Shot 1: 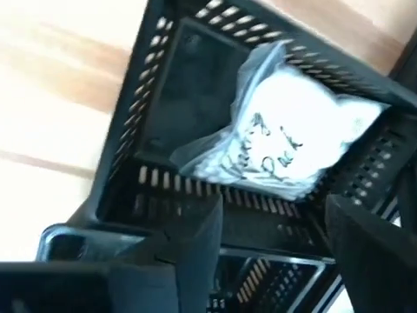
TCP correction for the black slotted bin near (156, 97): Left 2.4 inches and up 1.3 inches.
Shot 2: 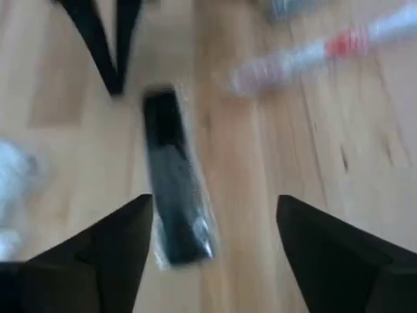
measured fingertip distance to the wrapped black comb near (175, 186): 3.1 inches.
